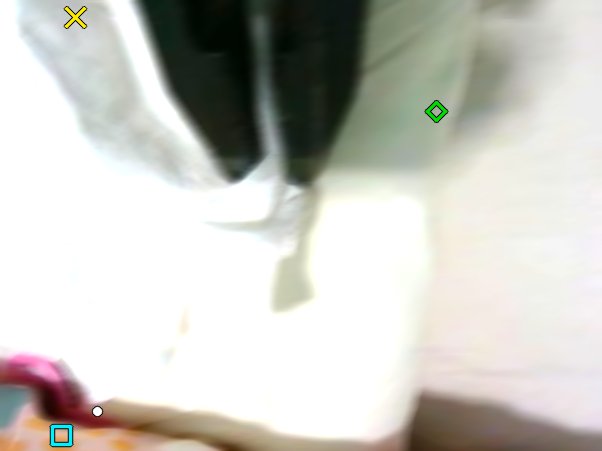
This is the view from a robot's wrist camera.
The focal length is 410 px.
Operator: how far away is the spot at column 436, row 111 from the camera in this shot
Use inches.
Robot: 4.2
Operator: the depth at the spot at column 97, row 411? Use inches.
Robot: 6.5
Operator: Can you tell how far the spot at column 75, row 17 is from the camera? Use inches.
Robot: 3.4
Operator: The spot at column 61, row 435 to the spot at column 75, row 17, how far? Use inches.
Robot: 5.4
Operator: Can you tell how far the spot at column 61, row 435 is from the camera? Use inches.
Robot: 5.7
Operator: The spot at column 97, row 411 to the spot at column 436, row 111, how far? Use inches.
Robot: 6.6
